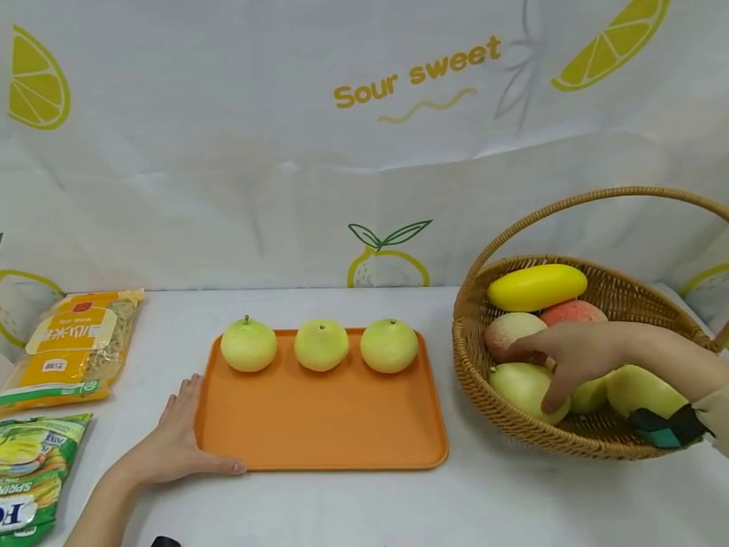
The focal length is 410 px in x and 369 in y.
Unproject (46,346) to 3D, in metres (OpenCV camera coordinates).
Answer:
(-0.444, 0.113, 0.532)

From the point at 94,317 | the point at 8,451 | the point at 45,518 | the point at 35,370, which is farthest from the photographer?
the point at 94,317

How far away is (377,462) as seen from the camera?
1.521ft

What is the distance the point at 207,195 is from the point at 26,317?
0.380m

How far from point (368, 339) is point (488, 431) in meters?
0.185

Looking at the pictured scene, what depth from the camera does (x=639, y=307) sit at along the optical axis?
1.783 ft

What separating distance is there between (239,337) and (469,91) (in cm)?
40.4

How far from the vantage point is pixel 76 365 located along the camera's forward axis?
1.698 ft

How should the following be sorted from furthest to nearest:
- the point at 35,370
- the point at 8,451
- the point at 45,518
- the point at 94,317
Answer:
the point at 94,317
the point at 35,370
the point at 8,451
the point at 45,518

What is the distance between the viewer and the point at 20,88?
16.08 inches

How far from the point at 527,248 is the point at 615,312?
15.9 cm

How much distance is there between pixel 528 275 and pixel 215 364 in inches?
17.16

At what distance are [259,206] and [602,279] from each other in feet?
1.515

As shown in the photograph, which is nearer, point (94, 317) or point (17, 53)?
point (17, 53)

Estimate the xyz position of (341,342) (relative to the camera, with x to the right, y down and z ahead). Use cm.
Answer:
(-3.0, 9.9, 52.7)

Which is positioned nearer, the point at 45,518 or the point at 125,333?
the point at 45,518

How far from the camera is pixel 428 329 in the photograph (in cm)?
59.9

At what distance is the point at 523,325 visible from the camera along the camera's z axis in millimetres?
532

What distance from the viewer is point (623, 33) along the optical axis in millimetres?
468

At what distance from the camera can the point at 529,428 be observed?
39.7 cm

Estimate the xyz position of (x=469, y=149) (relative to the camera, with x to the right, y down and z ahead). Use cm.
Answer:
(12.0, -16.0, 50.4)

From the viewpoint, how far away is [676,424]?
0.357m

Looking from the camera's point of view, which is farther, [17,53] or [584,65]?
[584,65]
